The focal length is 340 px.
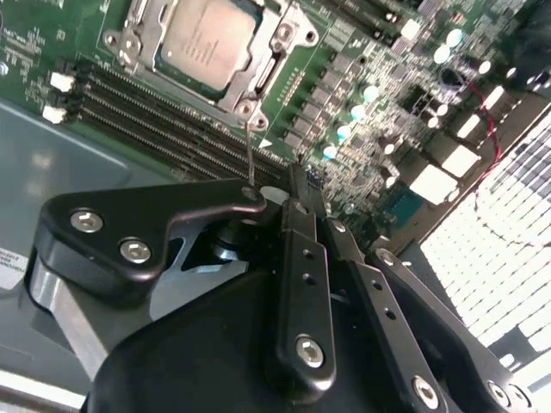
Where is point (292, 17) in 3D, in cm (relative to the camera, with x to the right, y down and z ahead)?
(1.0, -9.9, 17.8)

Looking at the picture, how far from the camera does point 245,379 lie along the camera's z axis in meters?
0.060

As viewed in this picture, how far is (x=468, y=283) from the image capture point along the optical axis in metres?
0.163

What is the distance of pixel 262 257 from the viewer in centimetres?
11.1

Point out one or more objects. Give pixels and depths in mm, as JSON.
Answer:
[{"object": "silvery cpu cover", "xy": [209, 41], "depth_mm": 179}, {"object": "thin locking lever", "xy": [250, 151], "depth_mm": 216}, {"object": "green board", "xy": [379, 129], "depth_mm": 209}]

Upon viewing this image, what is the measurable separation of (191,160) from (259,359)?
172 mm

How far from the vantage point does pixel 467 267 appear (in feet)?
0.549

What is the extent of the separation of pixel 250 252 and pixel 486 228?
0.127m

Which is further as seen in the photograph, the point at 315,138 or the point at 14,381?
the point at 315,138

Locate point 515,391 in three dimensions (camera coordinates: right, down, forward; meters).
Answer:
(0.057, 0.044, 0.080)

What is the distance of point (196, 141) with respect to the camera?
8.38 inches

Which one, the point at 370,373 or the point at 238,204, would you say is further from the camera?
the point at 238,204

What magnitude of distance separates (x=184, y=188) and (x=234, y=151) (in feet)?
0.401

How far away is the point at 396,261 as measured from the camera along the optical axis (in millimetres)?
119

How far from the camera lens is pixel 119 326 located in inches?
2.56

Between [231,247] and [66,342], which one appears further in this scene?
[231,247]

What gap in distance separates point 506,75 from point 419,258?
111 millimetres

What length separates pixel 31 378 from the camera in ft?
0.315
